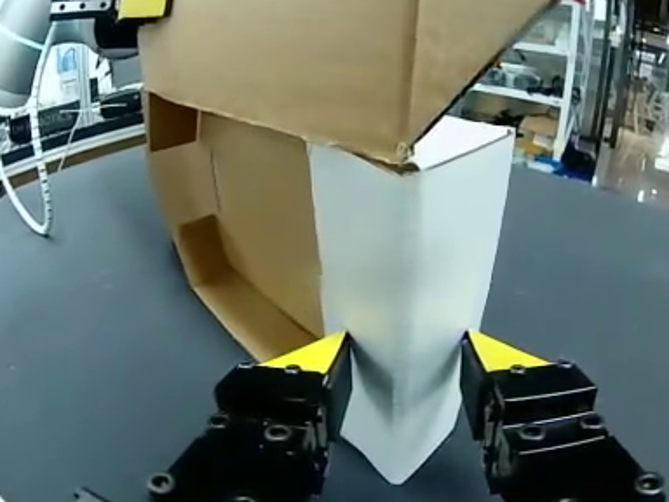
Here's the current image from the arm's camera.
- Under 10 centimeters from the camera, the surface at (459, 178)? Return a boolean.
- true
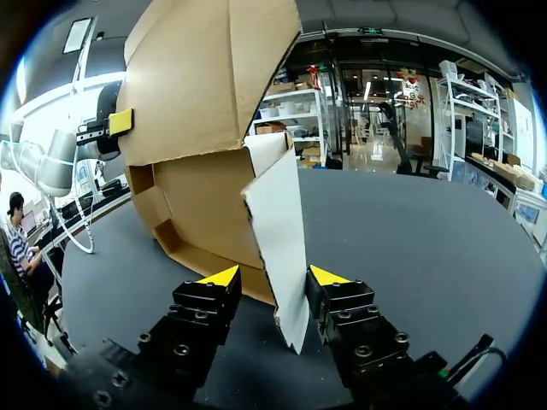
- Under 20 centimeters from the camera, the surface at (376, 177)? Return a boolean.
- false
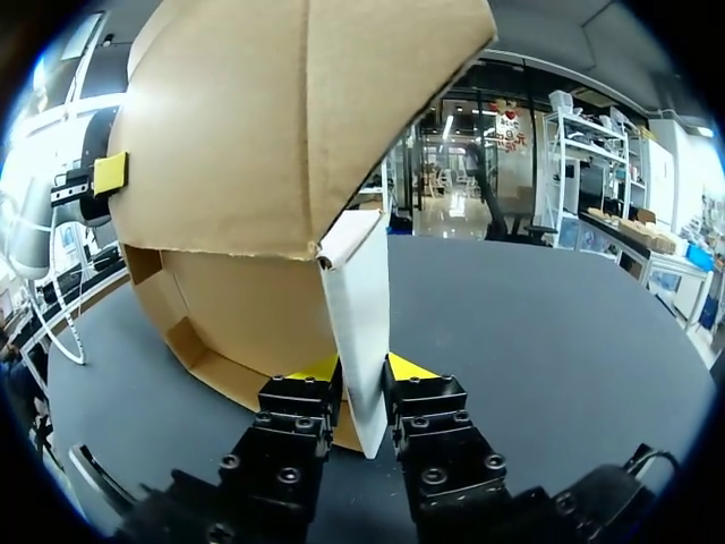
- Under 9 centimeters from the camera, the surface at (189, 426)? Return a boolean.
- false
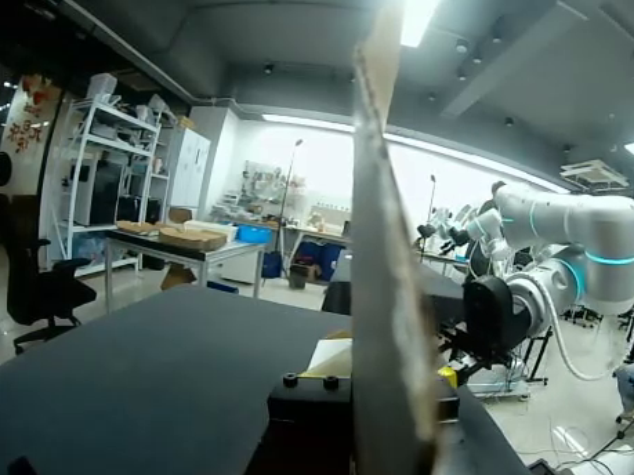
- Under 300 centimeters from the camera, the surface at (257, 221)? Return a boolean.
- false
